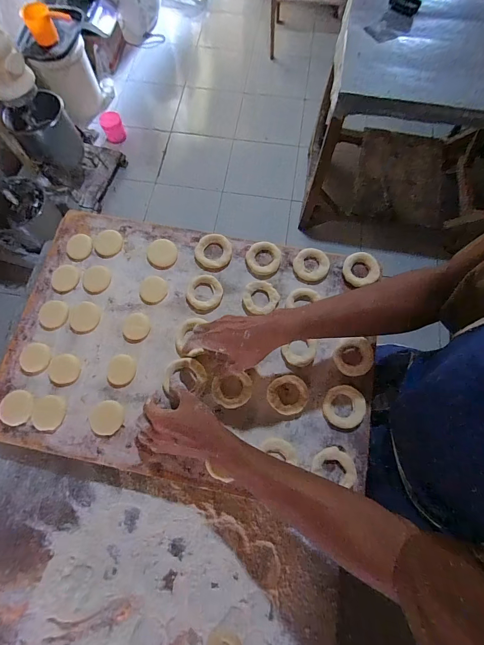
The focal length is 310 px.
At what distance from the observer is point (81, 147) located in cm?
164.9

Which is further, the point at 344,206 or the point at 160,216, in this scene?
the point at 160,216

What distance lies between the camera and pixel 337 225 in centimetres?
165.6

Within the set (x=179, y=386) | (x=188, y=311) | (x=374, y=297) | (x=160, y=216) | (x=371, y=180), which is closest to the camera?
(x=374, y=297)

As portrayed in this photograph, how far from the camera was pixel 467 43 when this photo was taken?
108.1 cm

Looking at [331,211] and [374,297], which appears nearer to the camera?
[374,297]

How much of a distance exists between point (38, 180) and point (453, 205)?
83.88 inches

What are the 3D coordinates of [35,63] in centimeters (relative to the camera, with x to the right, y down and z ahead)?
(-118.5, -148.7, 176.5)

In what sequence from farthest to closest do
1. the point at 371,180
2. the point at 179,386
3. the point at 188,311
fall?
the point at 371,180 → the point at 188,311 → the point at 179,386

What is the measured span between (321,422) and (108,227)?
520 mm

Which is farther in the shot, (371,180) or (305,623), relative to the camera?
(371,180)

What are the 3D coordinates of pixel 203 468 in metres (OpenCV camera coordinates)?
(-0.057, 0.220, 0.463)

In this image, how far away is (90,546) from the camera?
0.467m

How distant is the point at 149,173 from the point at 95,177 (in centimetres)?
29.6

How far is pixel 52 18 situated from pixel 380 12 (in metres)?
1.721

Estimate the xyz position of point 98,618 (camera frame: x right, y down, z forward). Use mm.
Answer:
(-204, 421, 437)

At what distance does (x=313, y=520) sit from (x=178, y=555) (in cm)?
24.8

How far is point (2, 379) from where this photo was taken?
518 millimetres

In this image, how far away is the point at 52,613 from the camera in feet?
1.438

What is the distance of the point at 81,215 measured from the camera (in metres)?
0.601

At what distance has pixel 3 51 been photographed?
45.26 inches

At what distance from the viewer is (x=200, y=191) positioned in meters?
1.764

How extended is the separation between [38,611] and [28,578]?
45 mm
